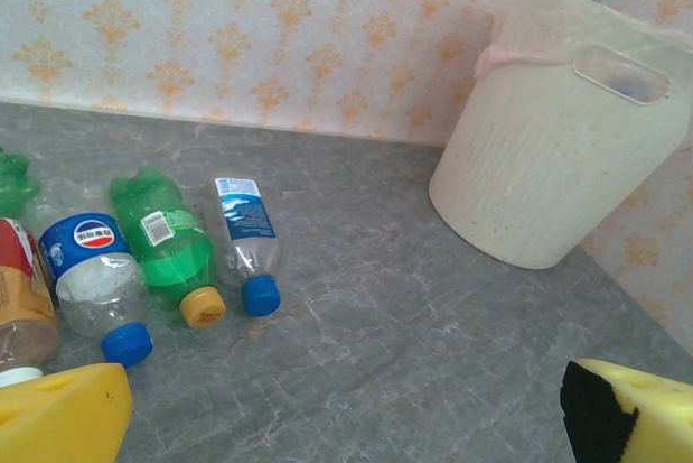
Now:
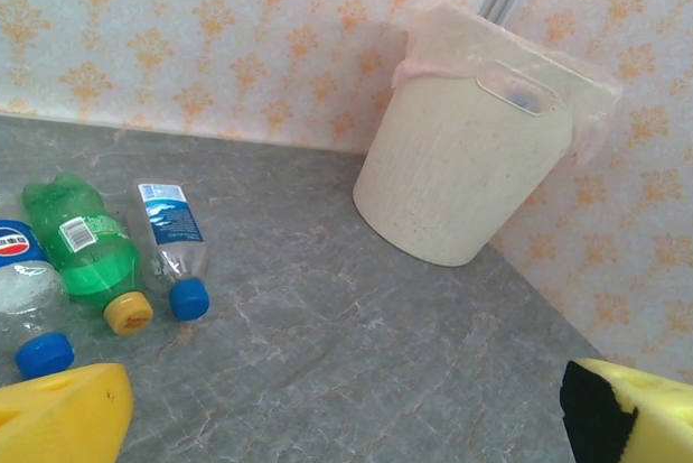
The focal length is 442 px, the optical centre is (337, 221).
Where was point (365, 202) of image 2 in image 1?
[442, 198]
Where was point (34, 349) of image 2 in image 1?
[117, 338]
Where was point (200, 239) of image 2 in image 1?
[273, 235]
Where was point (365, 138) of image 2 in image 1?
[443, 130]
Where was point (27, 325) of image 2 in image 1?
[112, 314]
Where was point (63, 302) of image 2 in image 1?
[143, 293]
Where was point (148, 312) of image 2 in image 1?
[220, 307]
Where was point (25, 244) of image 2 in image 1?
[110, 237]
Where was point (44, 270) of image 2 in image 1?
[126, 262]
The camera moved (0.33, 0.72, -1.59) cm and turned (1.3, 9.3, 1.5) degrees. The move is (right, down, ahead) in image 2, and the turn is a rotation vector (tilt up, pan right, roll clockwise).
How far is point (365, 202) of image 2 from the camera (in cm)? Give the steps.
In image 1: (442, 198)
Lens distortion: small
With the camera's turn undone = (442, 198) rotated by (-1.3, -9.3, -1.5) degrees = (368, 207)
Shift in y = 207 - 202 = 5 px, too small to triangulate
Depth by eye ≈ 64.6 cm
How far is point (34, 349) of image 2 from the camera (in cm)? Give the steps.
In image 1: (117, 338)
Lens distortion: small
With the camera's turn undone = (117, 338) rotated by (-1.3, -9.3, -1.5) degrees = (20, 369)
Shift in y = 369 - 349 = 20 px
Pixels from centre = 369 - 221 = 148 px
Depth = (focal length · move down - pixels from centre · move ahead) / shift = (442 · 0.72 - 148 · (-1.59)) / 20 = (318.24 - (-235.32)) / 20 = 553.56 / 20 = 27.7 cm
